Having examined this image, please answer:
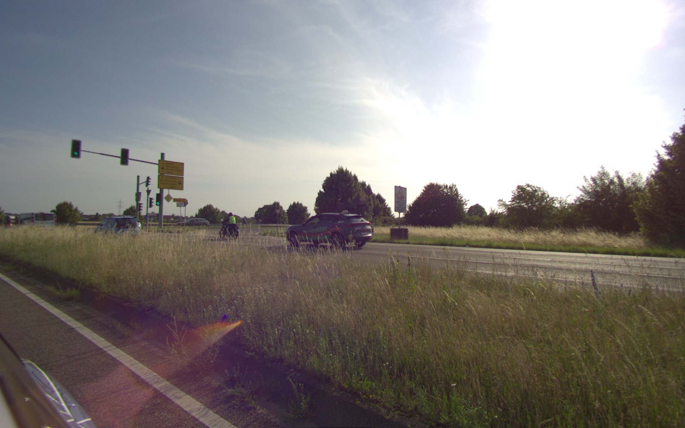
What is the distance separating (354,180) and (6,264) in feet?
111

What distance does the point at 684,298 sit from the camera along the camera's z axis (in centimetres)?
403

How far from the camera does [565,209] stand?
3375 cm

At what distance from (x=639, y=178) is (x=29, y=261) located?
44196 millimetres

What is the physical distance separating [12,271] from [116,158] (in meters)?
23.9

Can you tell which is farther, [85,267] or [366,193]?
[366,193]

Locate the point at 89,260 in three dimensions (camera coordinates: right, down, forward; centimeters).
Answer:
(-661, 124, 949)

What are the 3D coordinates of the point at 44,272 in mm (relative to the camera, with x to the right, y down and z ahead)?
(-7323, 1445, 8905)

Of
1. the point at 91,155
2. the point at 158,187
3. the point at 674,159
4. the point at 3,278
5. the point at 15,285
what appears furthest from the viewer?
the point at 158,187

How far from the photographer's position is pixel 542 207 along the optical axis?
33.8m

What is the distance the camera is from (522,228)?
33.8m

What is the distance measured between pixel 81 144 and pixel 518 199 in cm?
3978

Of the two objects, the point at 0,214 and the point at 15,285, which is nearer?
the point at 15,285

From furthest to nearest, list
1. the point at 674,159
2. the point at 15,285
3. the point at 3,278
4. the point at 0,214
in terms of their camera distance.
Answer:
the point at 0,214, the point at 674,159, the point at 3,278, the point at 15,285

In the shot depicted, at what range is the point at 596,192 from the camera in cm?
3581

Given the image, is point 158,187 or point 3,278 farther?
point 158,187

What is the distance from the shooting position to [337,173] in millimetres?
43269

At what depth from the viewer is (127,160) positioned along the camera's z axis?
31.6 metres

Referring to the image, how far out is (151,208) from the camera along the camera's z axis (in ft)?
137

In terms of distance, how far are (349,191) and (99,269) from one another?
112 feet

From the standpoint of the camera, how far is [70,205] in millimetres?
69182

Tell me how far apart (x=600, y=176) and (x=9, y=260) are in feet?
149

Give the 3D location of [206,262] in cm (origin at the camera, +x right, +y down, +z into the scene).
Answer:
(-298, 111, 815)
